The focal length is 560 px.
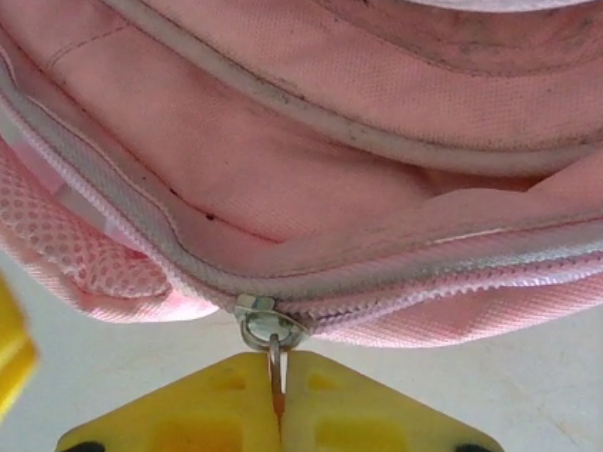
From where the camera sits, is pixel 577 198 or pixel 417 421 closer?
pixel 417 421

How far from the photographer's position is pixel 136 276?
0.126 meters

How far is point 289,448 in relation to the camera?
65 mm

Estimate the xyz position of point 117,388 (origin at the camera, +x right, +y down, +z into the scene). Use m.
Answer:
(-0.068, 0.060, 0.208)

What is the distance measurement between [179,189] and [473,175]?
65 millimetres

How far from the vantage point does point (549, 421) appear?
0.566ft

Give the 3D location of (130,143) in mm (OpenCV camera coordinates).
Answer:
(-40, -19, 129)

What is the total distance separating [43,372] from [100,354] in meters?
0.028

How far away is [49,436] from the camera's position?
216mm

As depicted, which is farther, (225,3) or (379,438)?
(225,3)

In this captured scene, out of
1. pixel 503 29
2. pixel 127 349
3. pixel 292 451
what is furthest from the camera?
pixel 127 349

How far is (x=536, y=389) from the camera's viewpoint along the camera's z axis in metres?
0.173

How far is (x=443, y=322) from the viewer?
0.114 m

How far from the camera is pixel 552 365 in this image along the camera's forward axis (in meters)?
0.172

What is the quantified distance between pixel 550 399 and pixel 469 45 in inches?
4.32

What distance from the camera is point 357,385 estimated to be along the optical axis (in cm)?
8.1

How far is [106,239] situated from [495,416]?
0.126 m

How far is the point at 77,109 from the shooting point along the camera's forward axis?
131 millimetres

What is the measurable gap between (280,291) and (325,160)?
35mm

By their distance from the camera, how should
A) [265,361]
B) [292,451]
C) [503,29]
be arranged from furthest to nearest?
1. [503,29]
2. [265,361]
3. [292,451]

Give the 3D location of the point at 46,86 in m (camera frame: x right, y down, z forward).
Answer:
(-0.063, -0.034, 0.132)

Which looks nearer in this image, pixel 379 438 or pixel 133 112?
pixel 379 438
